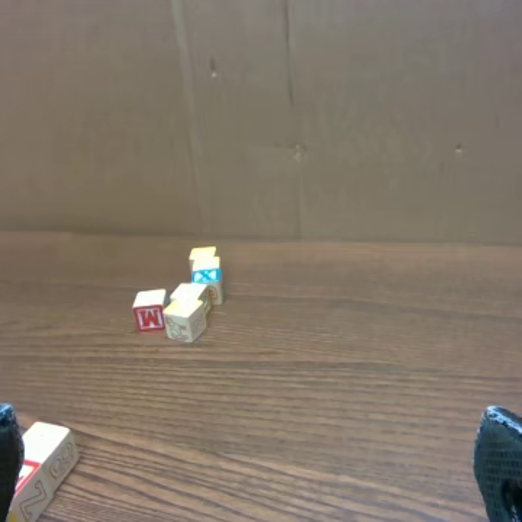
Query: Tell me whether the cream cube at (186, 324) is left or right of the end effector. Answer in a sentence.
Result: Relative to the end effector, the cream cube at (186, 324) falls on the left.
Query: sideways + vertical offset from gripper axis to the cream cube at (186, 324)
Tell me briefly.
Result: Go 6cm to the left and 17cm down.
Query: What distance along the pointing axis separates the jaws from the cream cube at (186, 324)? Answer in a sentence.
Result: The forward offset of the cream cube at (186, 324) from the gripper's fingertips along the approach axis is 31cm.
